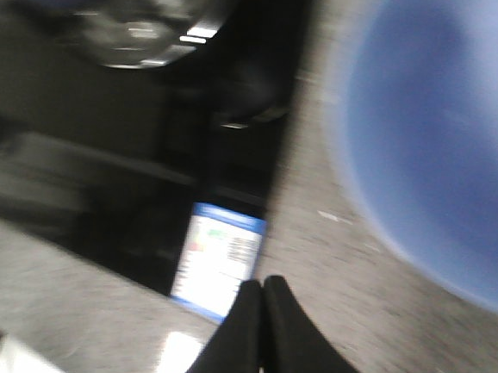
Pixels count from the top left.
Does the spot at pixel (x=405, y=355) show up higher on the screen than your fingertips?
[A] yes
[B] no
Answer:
[B]
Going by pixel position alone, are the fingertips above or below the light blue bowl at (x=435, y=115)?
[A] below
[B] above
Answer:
[A]
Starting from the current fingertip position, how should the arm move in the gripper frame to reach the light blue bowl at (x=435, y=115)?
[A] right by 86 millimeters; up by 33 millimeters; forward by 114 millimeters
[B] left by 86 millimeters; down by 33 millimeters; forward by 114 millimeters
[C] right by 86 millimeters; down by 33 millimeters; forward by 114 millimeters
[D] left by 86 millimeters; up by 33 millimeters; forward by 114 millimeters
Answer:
[A]
